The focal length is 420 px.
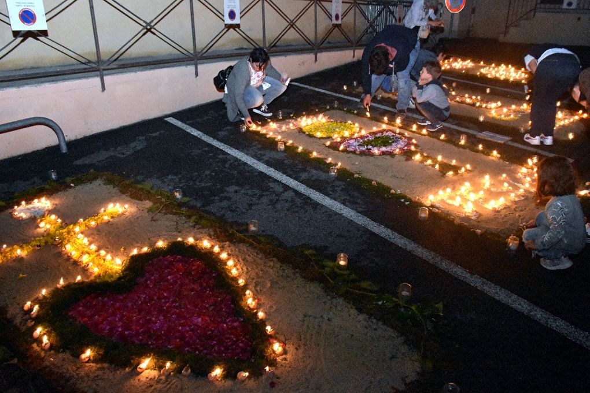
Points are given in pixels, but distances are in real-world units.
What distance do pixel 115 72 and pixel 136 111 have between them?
80 centimetres

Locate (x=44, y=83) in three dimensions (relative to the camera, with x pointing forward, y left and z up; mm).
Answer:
(7035, 4185, 1887)

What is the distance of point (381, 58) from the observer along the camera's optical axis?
726cm

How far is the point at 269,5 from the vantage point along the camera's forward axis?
11.7 meters

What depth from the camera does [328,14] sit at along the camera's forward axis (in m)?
13.1

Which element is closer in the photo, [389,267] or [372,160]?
[389,267]

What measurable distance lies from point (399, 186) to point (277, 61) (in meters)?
6.49

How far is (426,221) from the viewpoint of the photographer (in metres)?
4.96

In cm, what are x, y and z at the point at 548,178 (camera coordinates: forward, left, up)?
(391, -235, 17)

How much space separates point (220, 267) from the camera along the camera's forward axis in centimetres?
414

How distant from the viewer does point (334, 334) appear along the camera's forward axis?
3.40 m

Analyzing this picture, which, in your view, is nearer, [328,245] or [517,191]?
[328,245]

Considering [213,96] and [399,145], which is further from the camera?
[213,96]

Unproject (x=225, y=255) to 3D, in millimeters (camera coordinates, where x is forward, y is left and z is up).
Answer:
(4344, 712, -605)

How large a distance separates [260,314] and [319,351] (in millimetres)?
605

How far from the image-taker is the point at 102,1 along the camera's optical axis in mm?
8719

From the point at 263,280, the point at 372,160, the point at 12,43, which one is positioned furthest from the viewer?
the point at 12,43

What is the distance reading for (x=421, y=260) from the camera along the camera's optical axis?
14.0 feet

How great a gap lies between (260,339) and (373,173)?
11.7 ft

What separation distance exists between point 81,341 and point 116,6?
7.98m

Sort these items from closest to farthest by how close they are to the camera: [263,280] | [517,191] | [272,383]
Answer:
[272,383]
[263,280]
[517,191]

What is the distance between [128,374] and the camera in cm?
305

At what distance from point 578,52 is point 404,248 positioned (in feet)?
50.3
